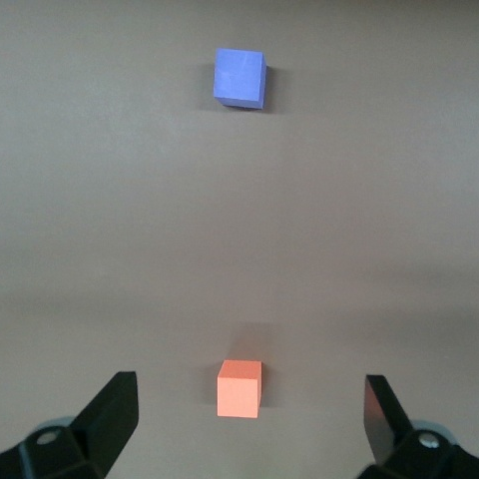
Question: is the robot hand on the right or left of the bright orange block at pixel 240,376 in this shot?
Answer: right

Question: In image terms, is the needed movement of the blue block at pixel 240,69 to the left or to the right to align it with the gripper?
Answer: right

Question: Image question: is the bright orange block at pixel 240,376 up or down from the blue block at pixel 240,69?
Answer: down

